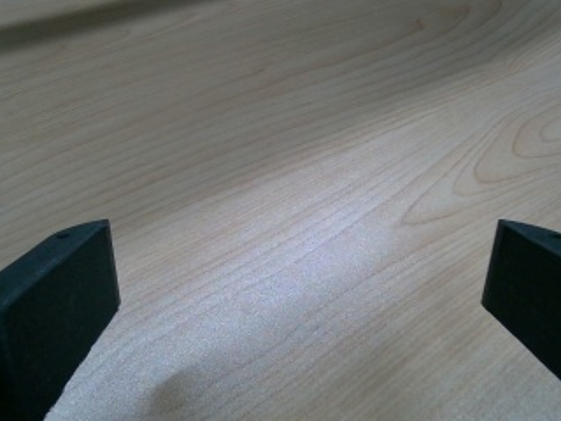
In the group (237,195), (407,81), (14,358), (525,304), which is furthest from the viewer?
(407,81)

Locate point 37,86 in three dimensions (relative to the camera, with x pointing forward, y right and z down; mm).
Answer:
(260, -172, -88)

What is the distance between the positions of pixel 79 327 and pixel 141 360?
62 millimetres

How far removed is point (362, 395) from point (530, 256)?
0.071m

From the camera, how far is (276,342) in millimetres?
136

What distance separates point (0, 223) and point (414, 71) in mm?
276

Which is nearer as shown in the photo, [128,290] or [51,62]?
[128,290]

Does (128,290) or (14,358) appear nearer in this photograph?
(14,358)

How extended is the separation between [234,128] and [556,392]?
0.189 meters

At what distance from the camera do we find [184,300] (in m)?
0.146

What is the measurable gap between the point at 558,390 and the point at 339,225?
95 mm

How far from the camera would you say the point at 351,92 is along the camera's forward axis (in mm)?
260

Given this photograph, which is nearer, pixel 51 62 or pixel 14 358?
pixel 14 358

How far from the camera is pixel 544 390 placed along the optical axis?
0.128 metres

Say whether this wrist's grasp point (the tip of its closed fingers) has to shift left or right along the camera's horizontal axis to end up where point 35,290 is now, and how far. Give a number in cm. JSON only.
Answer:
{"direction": "left", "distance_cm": 4.5}

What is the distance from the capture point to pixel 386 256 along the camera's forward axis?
6.45 inches

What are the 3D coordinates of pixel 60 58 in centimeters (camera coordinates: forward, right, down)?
(29.2, -17.5, -12.1)

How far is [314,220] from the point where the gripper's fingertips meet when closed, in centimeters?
6.5

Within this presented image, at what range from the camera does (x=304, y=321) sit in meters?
0.142

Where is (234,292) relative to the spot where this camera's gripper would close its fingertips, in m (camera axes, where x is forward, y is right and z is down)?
(0.036, -0.022, 0.025)

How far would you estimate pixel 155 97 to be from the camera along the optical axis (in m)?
0.253

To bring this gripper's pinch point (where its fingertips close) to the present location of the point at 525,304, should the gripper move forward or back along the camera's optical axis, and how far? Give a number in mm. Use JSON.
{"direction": "back", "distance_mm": 31}

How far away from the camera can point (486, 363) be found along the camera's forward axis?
13.3 centimetres

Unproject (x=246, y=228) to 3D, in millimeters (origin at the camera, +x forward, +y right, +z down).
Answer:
(173, -16, 8)

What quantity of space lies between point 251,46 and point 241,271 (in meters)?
0.221

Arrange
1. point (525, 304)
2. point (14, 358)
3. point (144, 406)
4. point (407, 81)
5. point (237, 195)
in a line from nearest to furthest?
point (14, 358) → point (525, 304) → point (144, 406) → point (237, 195) → point (407, 81)

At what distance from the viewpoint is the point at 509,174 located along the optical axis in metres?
0.203
